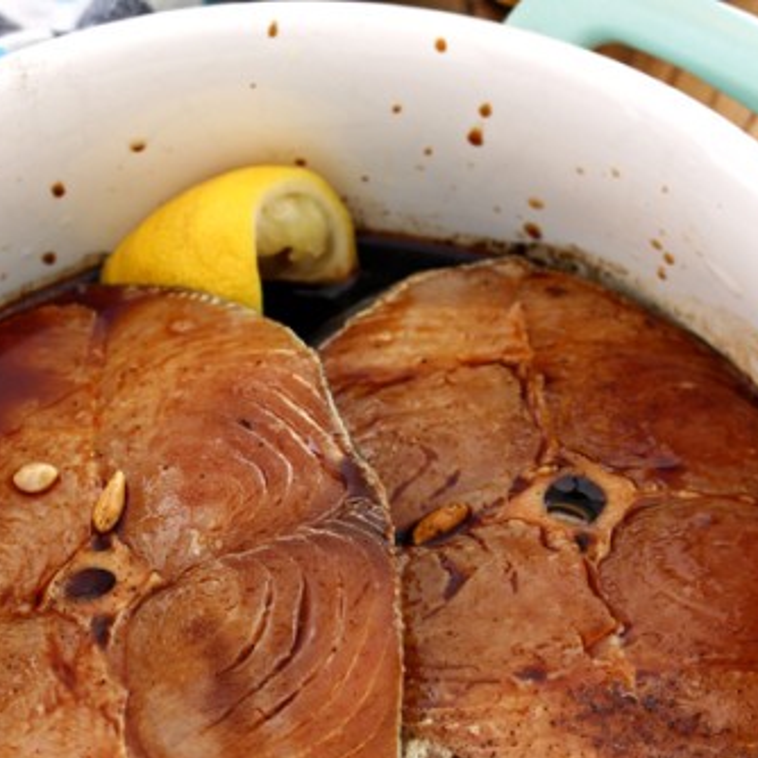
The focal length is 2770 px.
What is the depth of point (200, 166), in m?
0.659
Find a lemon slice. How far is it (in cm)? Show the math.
Pixel: (241, 237)
Edge pixels: (103, 264), (350, 219)
Apparent span = sqrt((350 - 103)**2 + (264 - 219)**2) = 251 px
Real span ~ 5.8 cm
Distance = focal length * real span / apparent span = 2770 * 5.8 / 251 = 64.0 cm
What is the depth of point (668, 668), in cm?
55.6
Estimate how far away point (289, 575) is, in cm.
55.6
